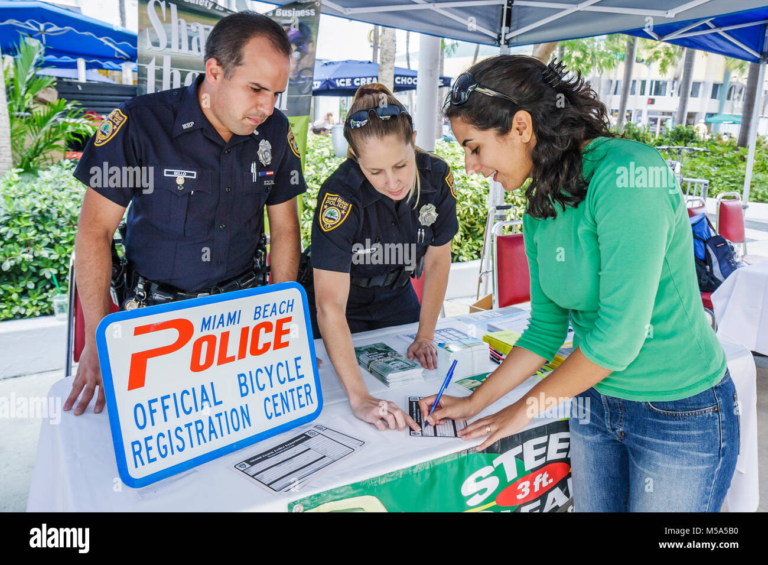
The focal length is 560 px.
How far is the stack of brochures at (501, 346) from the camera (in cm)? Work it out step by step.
Edges: (482, 336), (520, 336)
True span ≈ 12.1 cm
Span in pixels = 520 − 482 = 38 px
Depth = focal length × true span ÷ span in pixels = 560 × 12.1 ÷ 38 = 178.3 cm
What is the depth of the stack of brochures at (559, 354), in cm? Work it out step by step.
Edges: (571, 334), (548, 366)
True span ≈ 11.7 cm
Span in pixels = √((571 − 548)² + (366 − 334)²) = 39 px
Depth = focal length × true span ÷ span in pixels = 560 × 11.7 ÷ 39 = 168.0 cm
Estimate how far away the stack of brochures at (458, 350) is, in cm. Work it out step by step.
Edges: (437, 353), (489, 353)
True span ≈ 15.7 cm
Span in pixels = 489 − 437 = 52 px
Depth = focal length × true span ÷ span in pixels = 560 × 15.7 ÷ 52 = 169.1 cm
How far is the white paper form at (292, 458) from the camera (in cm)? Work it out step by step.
Edges: (235, 467), (364, 442)
True span ≈ 27.9 cm
Span in pixels = √((364 − 235)² + (467 − 442)²) = 131 px
Depth = focal length × true span ÷ span in pixels = 560 × 27.9 ÷ 131 = 119.3 cm
